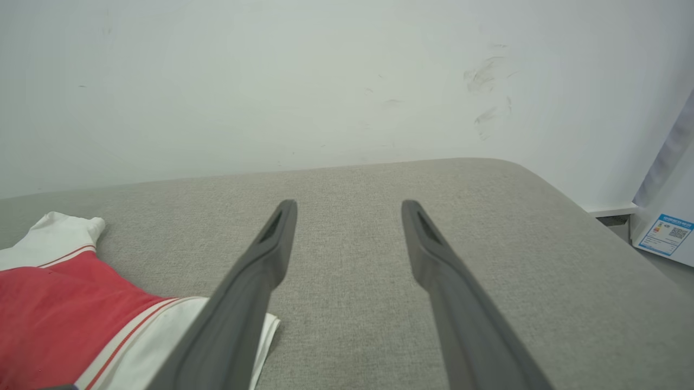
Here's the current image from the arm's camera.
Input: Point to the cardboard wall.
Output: I can't answer that: there isn't a cardboard wall in the photo.
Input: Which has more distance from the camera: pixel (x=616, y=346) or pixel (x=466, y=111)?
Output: Pixel (x=466, y=111)
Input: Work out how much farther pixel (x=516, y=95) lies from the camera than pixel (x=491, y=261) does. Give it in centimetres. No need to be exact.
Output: Approximately 31 cm
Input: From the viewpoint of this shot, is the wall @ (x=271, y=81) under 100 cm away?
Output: Yes
